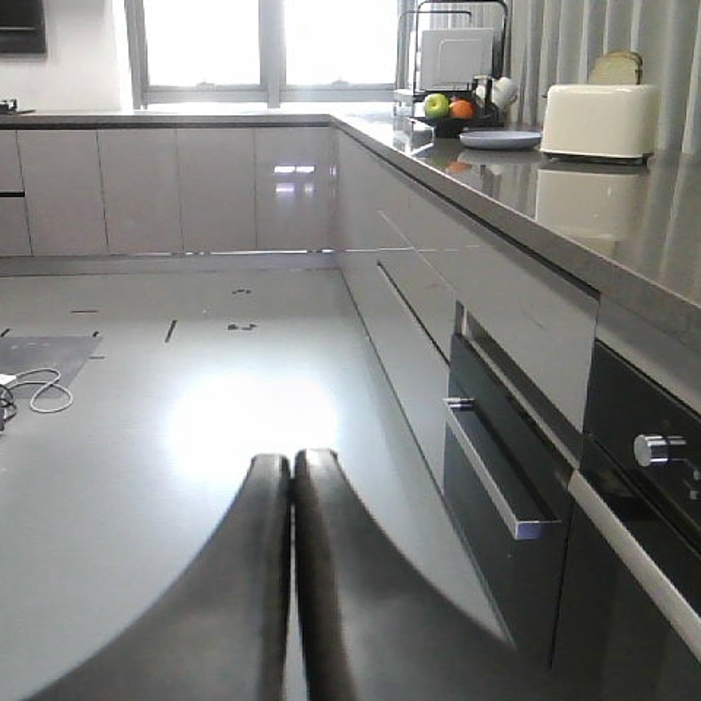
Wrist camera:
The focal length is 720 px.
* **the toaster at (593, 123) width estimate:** 0.15 metres
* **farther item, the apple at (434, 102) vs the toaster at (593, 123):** The apple
